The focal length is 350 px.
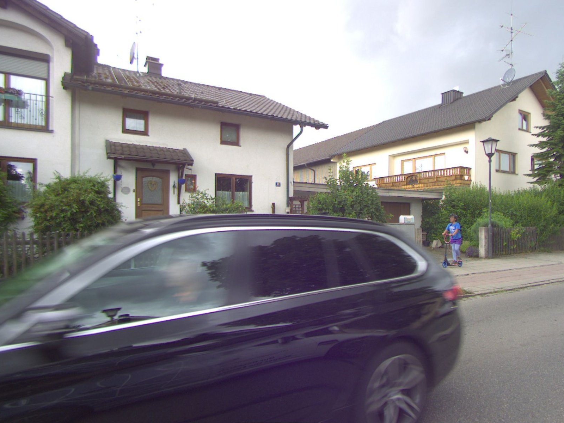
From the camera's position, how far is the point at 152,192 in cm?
1135

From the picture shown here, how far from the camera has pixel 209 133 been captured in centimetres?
1211

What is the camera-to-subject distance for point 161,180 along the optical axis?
37.6 feet

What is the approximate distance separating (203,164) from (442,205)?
43.4 ft

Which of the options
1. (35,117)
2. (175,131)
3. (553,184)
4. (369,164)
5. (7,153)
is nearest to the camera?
(7,153)

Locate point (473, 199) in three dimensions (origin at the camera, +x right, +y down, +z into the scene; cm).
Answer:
(935, -55, 1711)

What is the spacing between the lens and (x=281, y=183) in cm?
1355

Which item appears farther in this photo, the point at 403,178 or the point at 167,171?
the point at 403,178

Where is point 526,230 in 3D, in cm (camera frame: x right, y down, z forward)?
(1015, 76, 1456)

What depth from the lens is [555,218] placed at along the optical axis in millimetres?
17727

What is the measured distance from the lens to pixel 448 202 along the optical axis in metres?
18.2

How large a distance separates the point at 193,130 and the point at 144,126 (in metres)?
1.58

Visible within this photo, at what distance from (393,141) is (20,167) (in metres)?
21.9

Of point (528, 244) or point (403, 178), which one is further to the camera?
point (403, 178)

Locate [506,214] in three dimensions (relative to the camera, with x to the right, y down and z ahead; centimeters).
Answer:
(889, 13, 1391)

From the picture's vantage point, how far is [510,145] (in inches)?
885

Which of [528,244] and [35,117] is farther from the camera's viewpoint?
[528,244]

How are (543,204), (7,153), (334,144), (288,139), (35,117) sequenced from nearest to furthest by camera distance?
(7,153)
(35,117)
(288,139)
(543,204)
(334,144)

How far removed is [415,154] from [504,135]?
5302mm

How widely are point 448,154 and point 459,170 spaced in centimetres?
244

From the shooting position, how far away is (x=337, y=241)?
2.32 m

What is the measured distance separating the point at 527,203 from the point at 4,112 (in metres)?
19.0

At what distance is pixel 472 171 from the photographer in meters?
20.3
